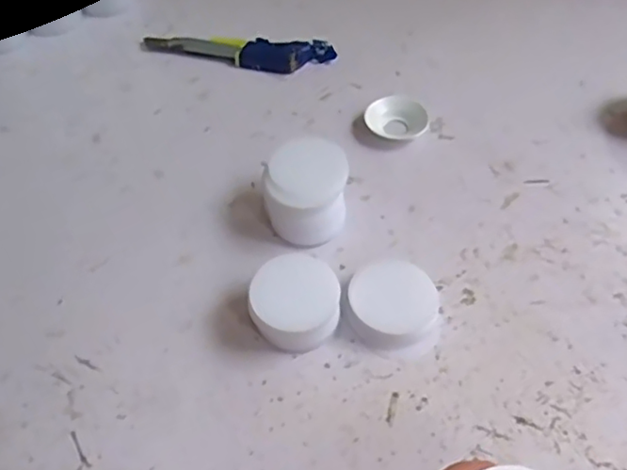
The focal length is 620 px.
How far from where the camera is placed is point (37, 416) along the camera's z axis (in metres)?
0.400

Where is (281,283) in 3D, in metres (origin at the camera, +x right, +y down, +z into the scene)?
(-0.022, 0.032, 0.412)

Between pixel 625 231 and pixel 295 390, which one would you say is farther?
pixel 625 231

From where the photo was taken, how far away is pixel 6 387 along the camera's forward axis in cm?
41.5

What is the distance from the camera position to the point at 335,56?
63.8 cm

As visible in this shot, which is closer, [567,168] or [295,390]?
[295,390]

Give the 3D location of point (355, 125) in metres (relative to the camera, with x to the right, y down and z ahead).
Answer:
(0.038, -0.099, 0.564)

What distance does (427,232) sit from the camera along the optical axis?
0.493m

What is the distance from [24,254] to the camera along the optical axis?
484mm

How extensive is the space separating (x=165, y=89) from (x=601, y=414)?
474 mm

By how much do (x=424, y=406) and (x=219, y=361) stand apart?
5.51 inches

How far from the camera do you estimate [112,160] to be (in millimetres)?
548

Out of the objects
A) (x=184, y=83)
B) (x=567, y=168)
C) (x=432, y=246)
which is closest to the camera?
(x=432, y=246)

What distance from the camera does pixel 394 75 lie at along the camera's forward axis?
0.623 m

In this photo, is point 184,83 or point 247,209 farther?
point 184,83

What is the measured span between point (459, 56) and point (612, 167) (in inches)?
7.61

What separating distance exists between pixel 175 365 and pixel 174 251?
0.313 feet

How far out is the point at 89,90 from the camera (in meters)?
0.623

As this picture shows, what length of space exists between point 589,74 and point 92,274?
50.9cm

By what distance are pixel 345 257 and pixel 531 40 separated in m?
0.355

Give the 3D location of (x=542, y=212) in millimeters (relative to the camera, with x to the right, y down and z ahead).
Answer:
(189, -19, 510)

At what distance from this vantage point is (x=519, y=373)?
41.8 cm

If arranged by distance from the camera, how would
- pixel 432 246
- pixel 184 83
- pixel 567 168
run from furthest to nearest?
pixel 184 83 > pixel 567 168 > pixel 432 246
